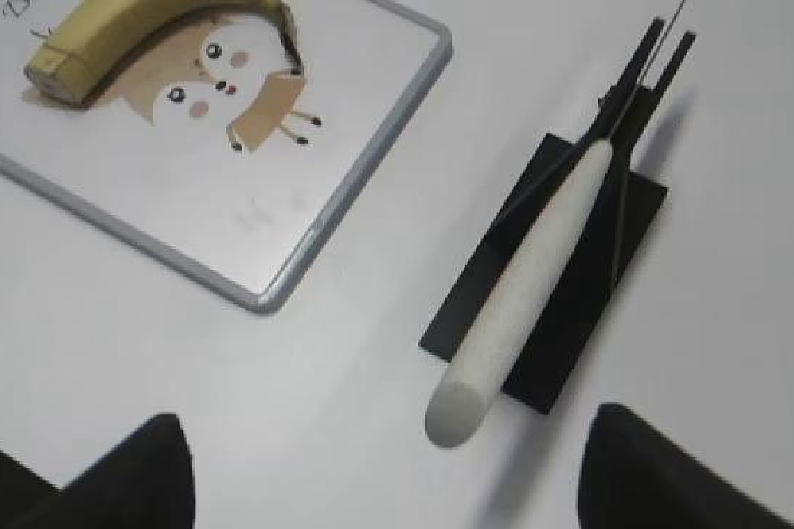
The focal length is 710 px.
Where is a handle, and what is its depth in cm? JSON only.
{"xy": [473, 381], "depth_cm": 22.7}
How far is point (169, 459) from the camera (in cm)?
10.6
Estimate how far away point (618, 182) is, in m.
0.29
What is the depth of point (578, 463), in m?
0.37
